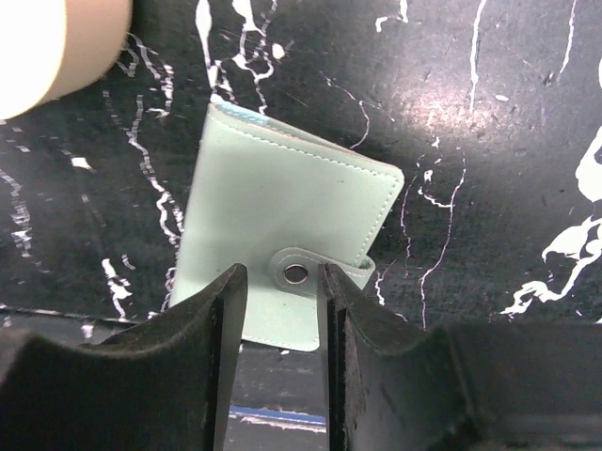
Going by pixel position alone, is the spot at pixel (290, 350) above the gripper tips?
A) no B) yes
A
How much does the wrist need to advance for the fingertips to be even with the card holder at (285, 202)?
0.014 meters
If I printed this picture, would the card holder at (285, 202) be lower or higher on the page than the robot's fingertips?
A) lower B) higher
B
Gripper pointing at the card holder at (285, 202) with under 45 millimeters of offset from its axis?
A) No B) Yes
B
